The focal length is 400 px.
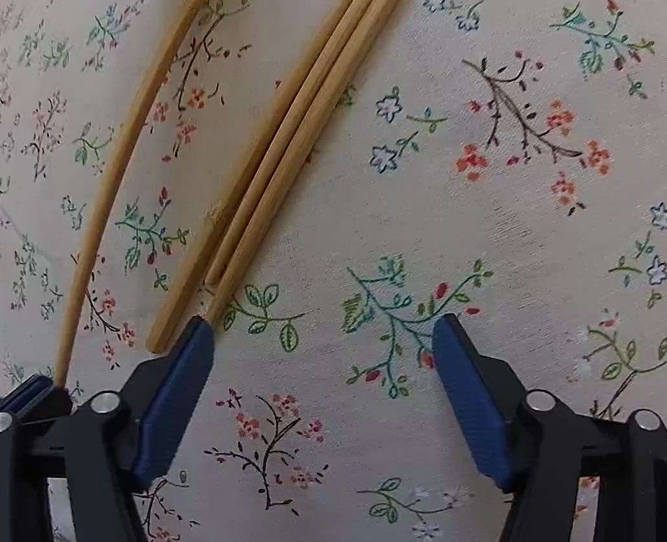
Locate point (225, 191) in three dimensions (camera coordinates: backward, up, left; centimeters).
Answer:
(-14.0, 2.9, 4.0)

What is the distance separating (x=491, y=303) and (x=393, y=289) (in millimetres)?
32

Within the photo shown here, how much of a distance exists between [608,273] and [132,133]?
19.2cm

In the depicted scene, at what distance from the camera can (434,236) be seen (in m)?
0.12

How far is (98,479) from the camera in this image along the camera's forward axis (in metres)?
0.06

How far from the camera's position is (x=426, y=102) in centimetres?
12.3

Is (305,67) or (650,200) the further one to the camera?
(305,67)

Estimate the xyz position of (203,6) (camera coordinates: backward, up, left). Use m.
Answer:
(-0.149, 0.124, 0.062)

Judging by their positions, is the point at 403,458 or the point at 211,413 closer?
the point at 403,458

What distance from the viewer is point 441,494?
0.13m

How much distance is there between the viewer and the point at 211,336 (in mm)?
119

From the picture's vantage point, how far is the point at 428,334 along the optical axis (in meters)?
0.13

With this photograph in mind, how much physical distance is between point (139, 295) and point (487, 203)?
14.5cm

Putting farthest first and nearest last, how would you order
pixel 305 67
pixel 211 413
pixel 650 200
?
pixel 211 413, pixel 305 67, pixel 650 200

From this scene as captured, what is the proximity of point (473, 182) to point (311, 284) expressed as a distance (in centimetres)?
6.4

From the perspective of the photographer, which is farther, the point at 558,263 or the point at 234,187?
the point at 234,187

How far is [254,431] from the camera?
146 mm

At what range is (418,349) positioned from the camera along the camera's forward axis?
0.417 ft

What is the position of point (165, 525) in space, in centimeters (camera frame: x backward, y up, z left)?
(-16.5, -13.9, 8.7)

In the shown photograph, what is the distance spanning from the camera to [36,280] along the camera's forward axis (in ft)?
0.61

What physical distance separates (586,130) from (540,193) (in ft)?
0.10

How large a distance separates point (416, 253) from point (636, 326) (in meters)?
0.08

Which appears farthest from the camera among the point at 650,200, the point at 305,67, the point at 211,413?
the point at 211,413
